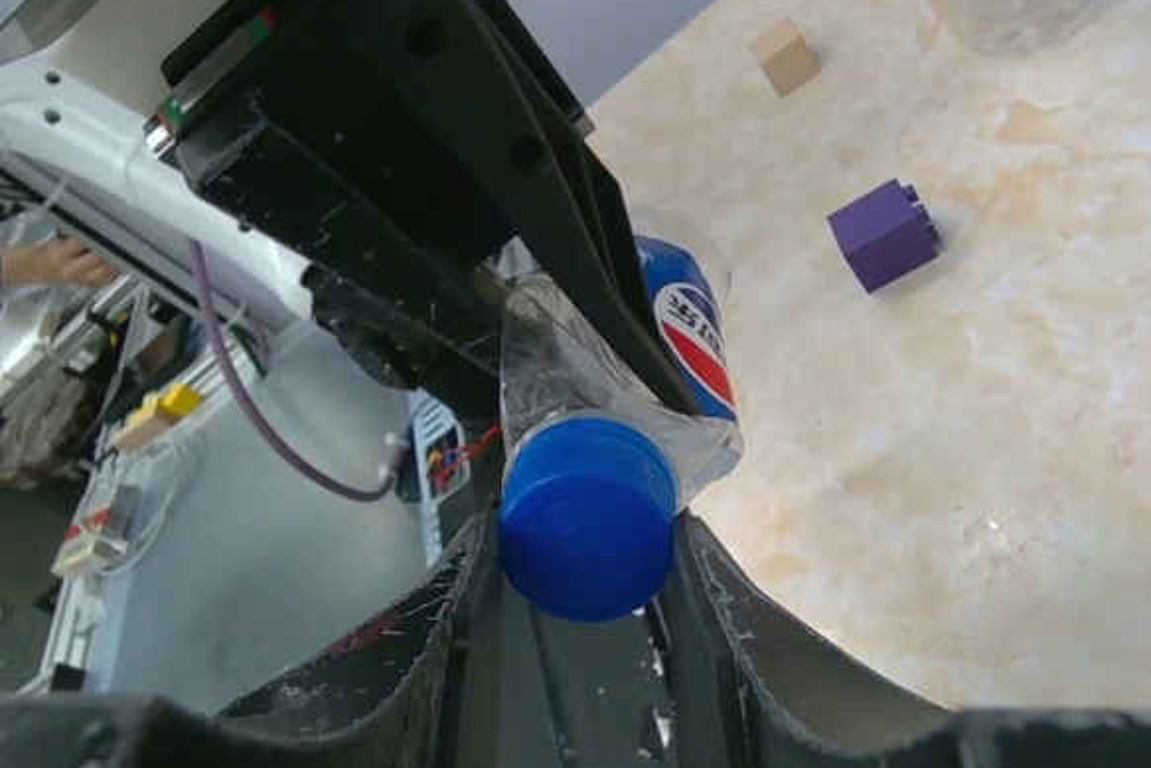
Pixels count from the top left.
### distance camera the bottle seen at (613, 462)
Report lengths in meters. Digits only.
0.137

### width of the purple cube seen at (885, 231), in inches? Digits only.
1.6

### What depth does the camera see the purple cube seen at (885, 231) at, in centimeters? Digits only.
40.4

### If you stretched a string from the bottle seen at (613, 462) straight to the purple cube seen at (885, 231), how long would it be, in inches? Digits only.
12.2

